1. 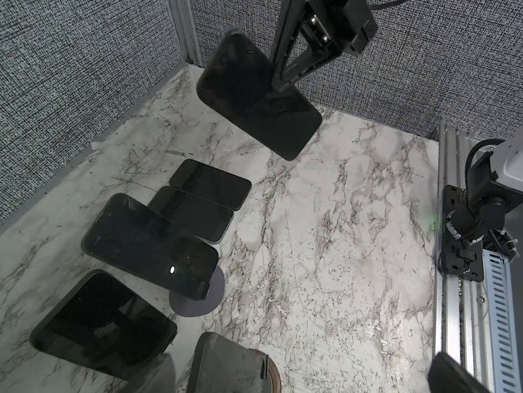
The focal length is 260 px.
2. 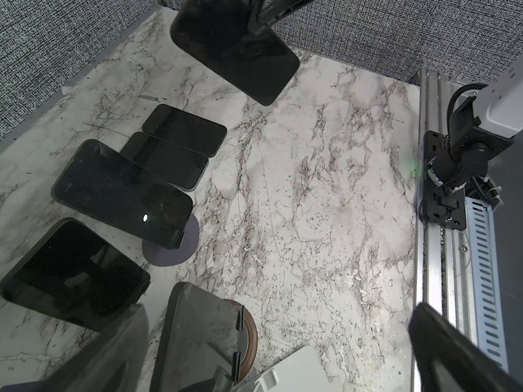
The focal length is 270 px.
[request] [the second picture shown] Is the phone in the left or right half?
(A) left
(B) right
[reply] (A)
